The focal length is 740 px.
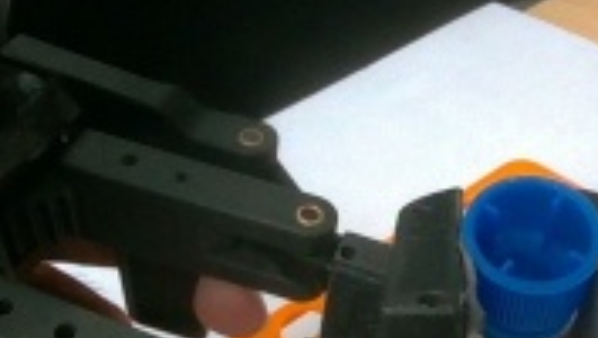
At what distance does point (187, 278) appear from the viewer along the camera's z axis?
0.153 metres

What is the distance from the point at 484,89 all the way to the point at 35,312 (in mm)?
402

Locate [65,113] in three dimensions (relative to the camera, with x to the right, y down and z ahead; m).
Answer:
(-0.041, -0.010, 0.144)

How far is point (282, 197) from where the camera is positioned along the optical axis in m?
0.137

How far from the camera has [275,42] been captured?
1.079 metres

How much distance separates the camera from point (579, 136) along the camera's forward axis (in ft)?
1.347

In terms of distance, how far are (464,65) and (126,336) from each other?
0.429 metres

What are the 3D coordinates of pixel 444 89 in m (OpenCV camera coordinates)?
(0.099, -0.054, 0.492)

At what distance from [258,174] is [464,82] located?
36.6 centimetres

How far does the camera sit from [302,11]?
1.100 metres

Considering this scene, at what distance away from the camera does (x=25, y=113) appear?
140mm

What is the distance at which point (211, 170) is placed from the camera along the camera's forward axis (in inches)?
5.55

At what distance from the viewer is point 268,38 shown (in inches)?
42.09

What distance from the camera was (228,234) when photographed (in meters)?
0.137

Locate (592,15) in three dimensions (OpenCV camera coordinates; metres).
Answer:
(0.232, -0.123, 0.556)

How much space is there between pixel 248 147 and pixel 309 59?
0.992 metres
